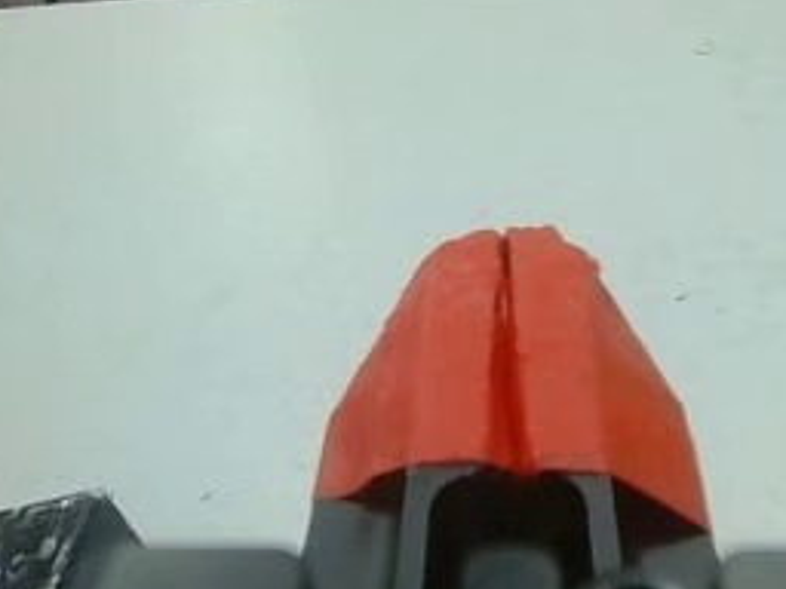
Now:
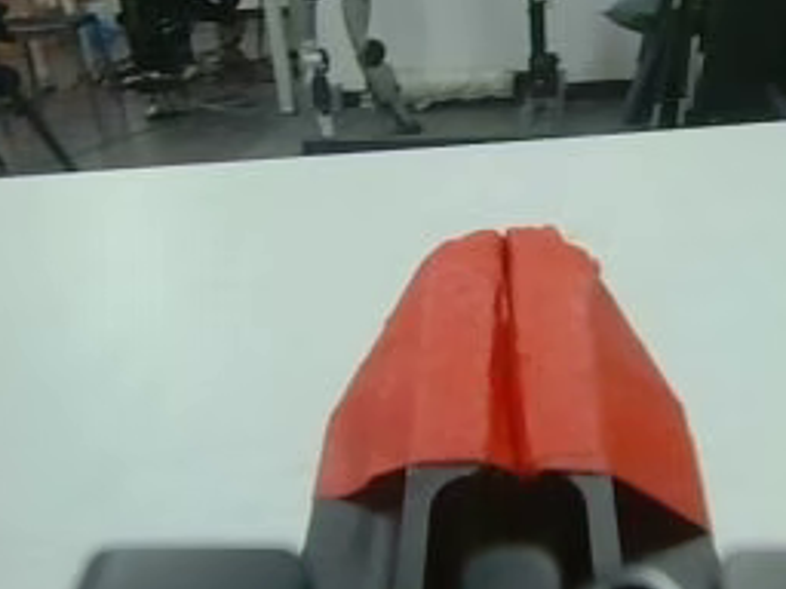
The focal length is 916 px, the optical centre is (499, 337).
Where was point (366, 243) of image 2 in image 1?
[480, 67]
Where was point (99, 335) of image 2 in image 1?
[217, 158]
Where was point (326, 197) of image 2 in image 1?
[440, 20]
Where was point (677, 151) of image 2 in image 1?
out of view
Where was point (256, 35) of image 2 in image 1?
out of view
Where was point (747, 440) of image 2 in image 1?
out of view
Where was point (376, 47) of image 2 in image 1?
out of view
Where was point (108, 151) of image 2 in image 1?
out of view
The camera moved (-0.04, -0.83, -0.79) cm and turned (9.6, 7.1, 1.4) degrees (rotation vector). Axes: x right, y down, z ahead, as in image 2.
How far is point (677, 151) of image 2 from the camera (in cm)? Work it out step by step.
Same point in image 1: out of view, so can't triangulate
Depth by eye ≈ 63.2 cm
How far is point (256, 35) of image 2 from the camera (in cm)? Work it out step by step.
Same point in image 1: out of view, so can't triangulate
Depth by eye ≈ 316.8 cm
